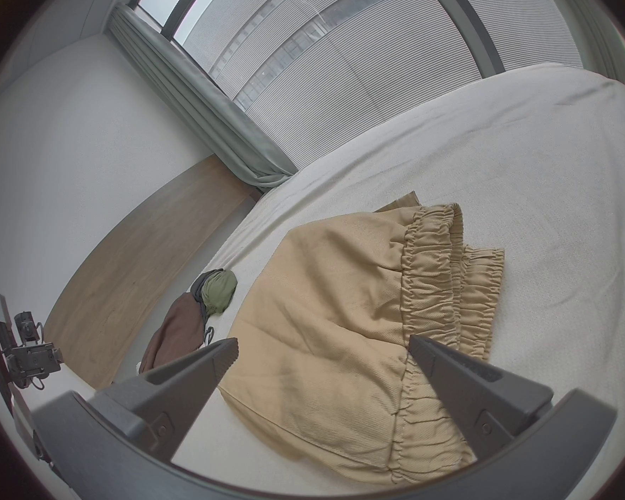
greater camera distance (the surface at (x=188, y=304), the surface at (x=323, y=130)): The surface at (x=323, y=130)
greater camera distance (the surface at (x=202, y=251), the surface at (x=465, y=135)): The surface at (x=202, y=251)
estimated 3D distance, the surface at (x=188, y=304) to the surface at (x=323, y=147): 107.1 centimetres
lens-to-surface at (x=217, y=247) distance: 99.1 centimetres
